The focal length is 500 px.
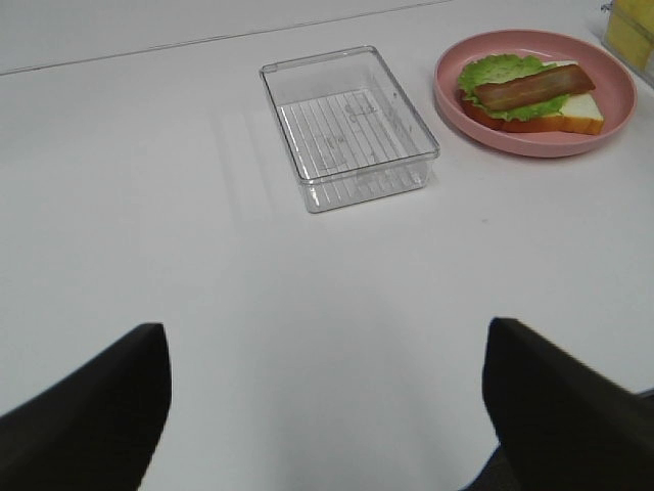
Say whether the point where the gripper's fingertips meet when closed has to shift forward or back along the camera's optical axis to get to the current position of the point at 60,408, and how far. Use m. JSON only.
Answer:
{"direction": "back", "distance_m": 0.040}

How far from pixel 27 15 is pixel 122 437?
822 millimetres

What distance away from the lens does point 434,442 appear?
33.9 cm

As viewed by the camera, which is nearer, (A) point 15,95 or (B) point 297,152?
(B) point 297,152

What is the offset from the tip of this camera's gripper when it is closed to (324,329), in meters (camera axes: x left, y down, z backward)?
(0.001, 0.052, -0.273)

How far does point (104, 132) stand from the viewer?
21.98 inches

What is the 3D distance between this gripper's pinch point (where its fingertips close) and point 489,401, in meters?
0.040

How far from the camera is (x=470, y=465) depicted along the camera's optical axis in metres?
0.329

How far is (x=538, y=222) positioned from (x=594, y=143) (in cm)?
10.4

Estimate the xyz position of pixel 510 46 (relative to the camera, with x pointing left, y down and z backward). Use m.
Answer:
(-0.224, -0.213, -0.616)

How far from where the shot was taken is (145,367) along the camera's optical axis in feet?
0.343

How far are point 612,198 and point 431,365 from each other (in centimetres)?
25.1

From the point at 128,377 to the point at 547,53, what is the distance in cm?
63.7

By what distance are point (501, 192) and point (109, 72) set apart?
0.488 meters

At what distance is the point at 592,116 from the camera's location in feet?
1.688

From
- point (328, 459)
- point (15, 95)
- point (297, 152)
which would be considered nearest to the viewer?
point (328, 459)

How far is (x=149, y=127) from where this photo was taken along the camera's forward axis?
56.1 cm

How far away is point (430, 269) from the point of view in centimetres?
42.9

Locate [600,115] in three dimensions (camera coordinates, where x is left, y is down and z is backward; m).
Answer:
(-0.279, -0.109, -0.516)

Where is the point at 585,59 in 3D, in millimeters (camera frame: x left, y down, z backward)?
(-298, -187, -585)

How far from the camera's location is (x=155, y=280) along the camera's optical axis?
0.429 m

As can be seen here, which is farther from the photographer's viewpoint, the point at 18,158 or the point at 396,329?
the point at 18,158

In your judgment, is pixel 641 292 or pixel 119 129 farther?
pixel 119 129

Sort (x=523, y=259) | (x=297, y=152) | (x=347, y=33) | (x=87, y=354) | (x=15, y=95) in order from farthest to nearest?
1. (x=347, y=33)
2. (x=15, y=95)
3. (x=297, y=152)
4. (x=523, y=259)
5. (x=87, y=354)

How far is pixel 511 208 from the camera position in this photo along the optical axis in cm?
47.2

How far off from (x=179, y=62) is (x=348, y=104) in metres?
0.231

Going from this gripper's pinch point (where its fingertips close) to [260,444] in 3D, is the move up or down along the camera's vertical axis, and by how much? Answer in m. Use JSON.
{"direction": "down", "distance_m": 0.117}
